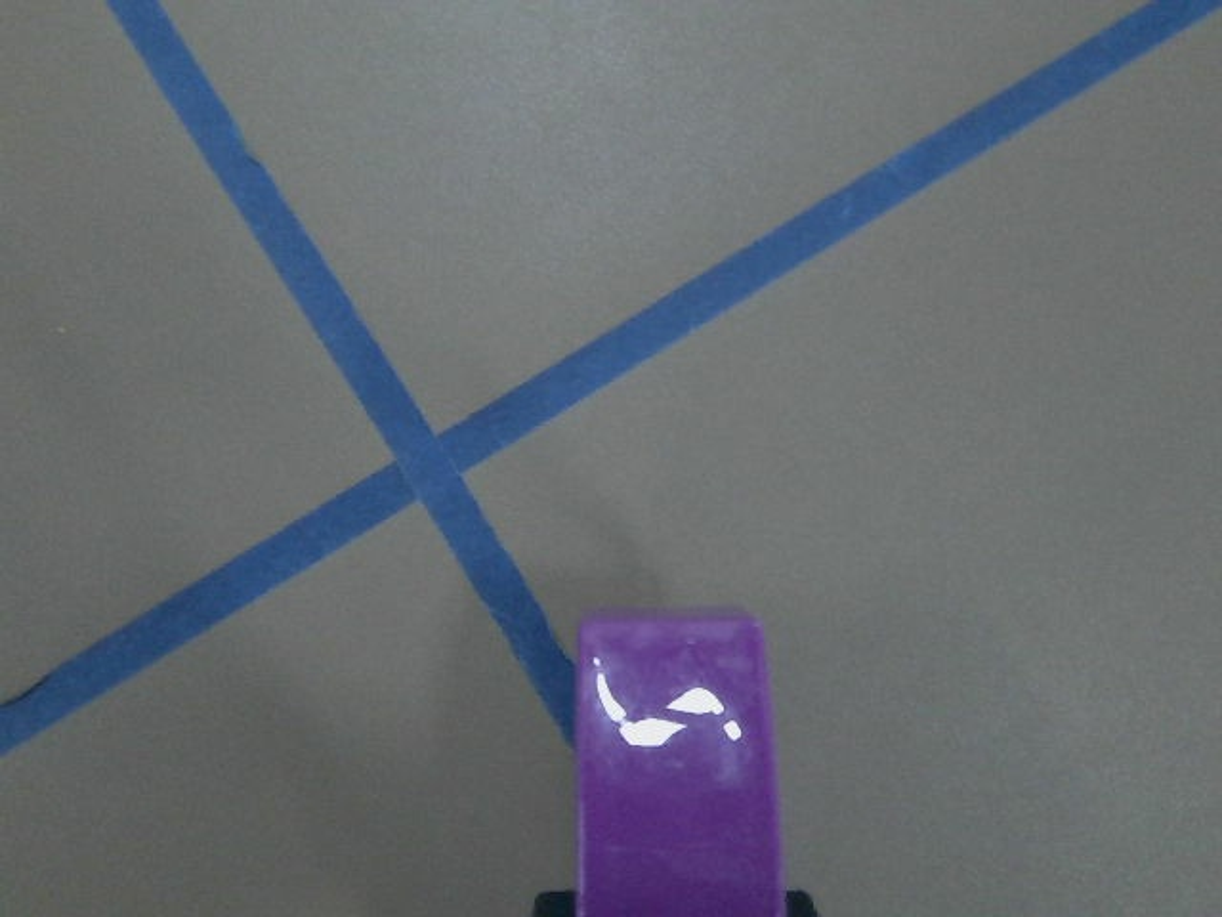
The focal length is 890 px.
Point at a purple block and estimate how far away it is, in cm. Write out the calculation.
Position in the image: (676, 768)
Edges: (579, 766), (774, 763)
Size in the image = √((774 − 579)² + (766 − 763)²) = 195 px
True size ≈ 3.1 cm
Depth = focal length × true size ÷ size in the image = 890 × 3.1 ÷ 195 = 14.1 cm
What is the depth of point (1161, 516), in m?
0.19
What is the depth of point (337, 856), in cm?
18.1
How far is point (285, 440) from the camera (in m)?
0.19
